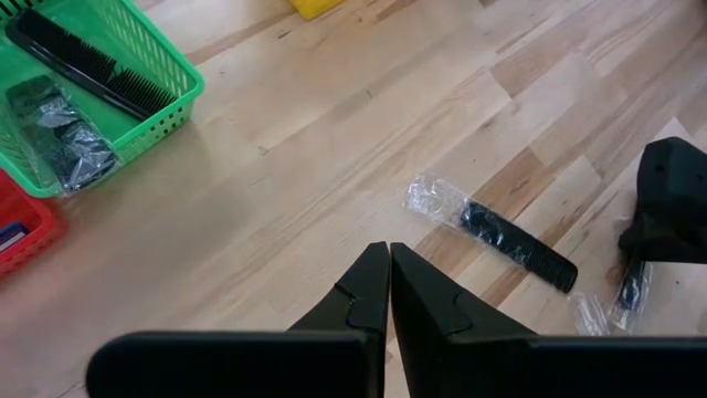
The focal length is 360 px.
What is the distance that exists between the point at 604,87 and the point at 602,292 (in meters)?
0.223

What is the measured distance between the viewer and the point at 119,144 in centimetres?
20.8

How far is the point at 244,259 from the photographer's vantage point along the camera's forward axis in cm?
26.6

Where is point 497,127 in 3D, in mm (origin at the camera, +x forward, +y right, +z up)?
(346, 138, 72)

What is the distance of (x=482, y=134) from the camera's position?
1.115 ft

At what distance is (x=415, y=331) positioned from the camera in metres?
0.076

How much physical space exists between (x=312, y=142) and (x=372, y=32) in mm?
124

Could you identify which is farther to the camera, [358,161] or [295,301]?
[358,161]

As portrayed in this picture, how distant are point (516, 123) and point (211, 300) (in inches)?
12.47

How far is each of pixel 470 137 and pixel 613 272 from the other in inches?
7.72

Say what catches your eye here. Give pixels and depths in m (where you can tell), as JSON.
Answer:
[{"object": "loose black comb", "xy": [82, 61], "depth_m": 0.254}, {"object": "green bin", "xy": [166, 105]}]

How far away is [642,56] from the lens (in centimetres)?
41.9

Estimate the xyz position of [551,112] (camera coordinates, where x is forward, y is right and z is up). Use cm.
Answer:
(36.7, 20.2, 9.3)

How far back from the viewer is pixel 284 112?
0.295m

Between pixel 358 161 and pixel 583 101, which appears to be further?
pixel 583 101

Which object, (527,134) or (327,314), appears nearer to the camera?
(327,314)

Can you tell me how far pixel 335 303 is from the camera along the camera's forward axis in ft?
0.225

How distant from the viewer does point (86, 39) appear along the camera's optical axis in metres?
0.263
